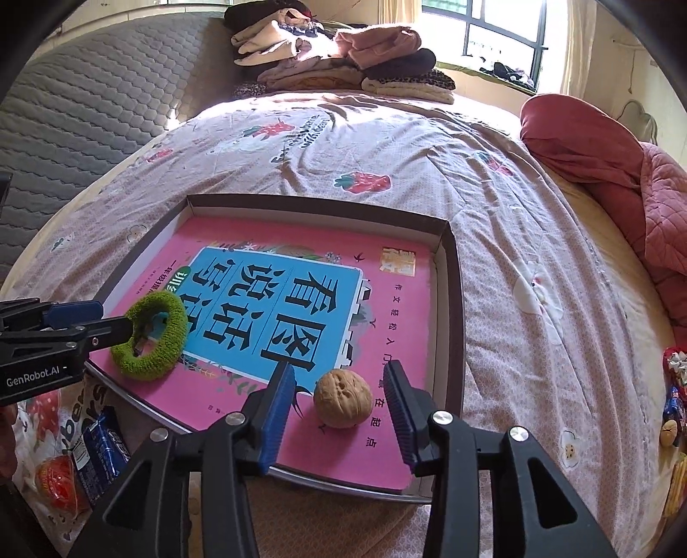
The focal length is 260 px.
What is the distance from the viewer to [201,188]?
1.035ft

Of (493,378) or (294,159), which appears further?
(294,159)

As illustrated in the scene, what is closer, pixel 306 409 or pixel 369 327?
pixel 306 409

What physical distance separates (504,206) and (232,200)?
350 mm

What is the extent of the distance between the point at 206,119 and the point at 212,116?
2.3 cm

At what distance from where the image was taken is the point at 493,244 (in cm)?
24.7

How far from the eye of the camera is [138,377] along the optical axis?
0.140 m

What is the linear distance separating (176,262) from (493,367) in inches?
11.91

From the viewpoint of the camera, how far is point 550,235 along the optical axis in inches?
10.55

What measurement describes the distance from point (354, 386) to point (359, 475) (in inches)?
2.12

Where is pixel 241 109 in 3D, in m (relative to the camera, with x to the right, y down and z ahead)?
(-0.298, -0.571, 0.592)

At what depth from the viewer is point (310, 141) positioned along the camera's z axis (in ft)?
1.322

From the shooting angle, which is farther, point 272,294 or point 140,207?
point 140,207

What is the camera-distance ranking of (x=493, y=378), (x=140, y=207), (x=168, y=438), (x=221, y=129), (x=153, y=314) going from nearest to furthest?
(x=168, y=438) < (x=493, y=378) < (x=153, y=314) < (x=140, y=207) < (x=221, y=129)

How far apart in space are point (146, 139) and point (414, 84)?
100.9 cm

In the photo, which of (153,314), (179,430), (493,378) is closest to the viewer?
(179,430)

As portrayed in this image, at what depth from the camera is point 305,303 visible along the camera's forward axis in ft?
0.660

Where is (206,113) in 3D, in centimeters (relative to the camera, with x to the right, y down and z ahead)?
(-44.2, -61.6, 61.9)

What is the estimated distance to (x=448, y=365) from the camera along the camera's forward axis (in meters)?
0.154

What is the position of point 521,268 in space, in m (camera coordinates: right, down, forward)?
(0.185, -0.033, 0.225)

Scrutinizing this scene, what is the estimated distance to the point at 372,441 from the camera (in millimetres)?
136

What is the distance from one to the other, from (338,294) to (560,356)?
0.200 m

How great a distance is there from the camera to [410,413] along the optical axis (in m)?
0.079
